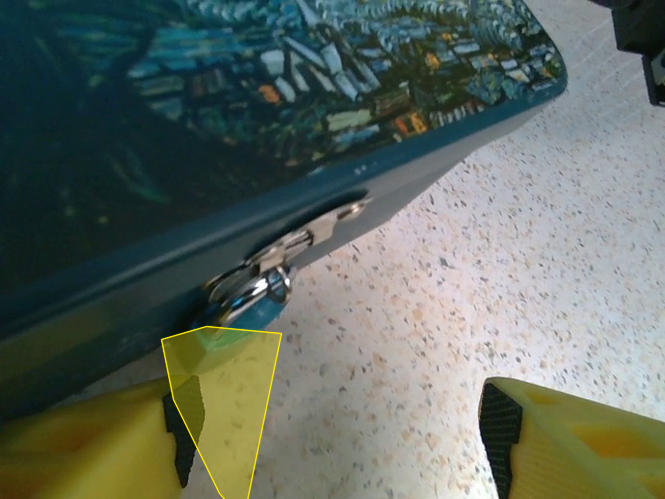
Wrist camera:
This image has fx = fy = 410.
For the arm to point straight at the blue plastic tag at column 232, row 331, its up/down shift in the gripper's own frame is 21 mm up.
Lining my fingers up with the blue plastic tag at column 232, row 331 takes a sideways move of 21 mm to the left.
